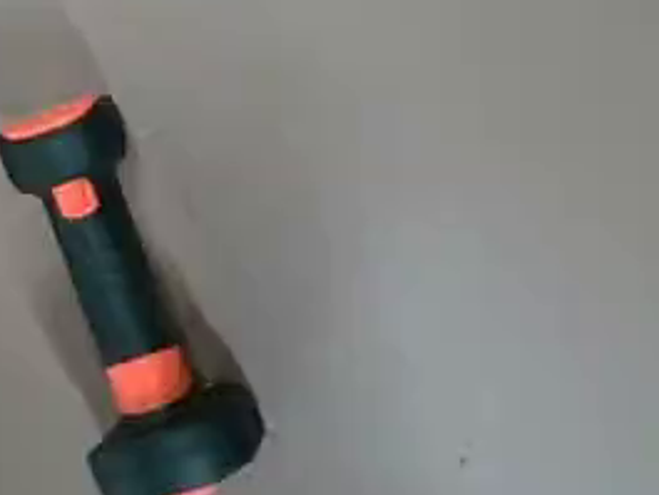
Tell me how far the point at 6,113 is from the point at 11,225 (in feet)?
0.17

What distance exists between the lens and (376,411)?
1.556ft

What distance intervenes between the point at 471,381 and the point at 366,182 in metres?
0.11

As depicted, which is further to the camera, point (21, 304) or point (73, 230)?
point (21, 304)

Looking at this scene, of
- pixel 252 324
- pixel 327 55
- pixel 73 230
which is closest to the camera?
pixel 73 230

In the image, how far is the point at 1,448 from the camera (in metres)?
0.45

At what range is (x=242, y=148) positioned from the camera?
0.43m

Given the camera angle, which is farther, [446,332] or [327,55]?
[446,332]

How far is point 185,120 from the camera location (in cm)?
41.9

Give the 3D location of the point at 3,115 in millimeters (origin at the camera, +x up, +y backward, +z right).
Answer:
(58, -405, -142)

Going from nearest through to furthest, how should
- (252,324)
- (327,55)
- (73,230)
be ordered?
1. (73,230)
2. (327,55)
3. (252,324)

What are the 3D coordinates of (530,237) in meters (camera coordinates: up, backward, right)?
(0.005, -0.461, 0.090)

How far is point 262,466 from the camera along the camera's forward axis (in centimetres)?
47.3

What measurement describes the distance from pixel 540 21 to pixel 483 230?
0.10 meters

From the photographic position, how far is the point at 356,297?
0.46 metres

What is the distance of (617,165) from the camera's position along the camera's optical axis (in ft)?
1.50

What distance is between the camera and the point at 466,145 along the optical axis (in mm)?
443

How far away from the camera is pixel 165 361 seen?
15.27 inches

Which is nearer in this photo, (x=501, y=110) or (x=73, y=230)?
(x=73, y=230)

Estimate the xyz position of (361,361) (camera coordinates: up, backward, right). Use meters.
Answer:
(-0.054, -0.466, 0.014)

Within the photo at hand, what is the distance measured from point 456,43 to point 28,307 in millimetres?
224

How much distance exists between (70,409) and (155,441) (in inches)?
3.63

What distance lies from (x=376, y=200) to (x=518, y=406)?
0.13 meters
